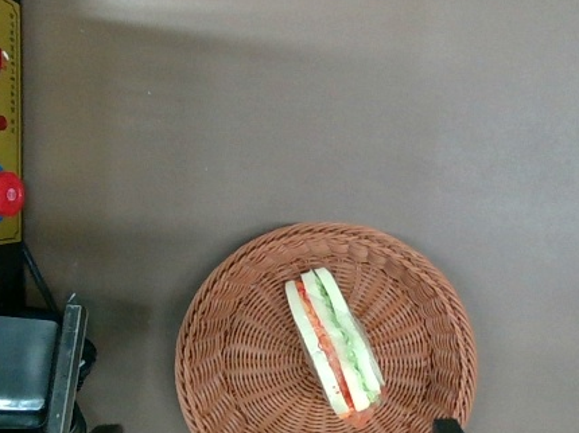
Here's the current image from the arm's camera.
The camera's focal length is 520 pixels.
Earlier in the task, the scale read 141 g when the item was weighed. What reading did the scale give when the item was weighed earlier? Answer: The scale read 141 g.
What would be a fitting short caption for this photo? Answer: Sandwich in a wicker basket
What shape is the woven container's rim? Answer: Round
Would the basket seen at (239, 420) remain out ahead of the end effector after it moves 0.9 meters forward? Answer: nope
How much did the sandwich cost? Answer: Can't tell from the photo
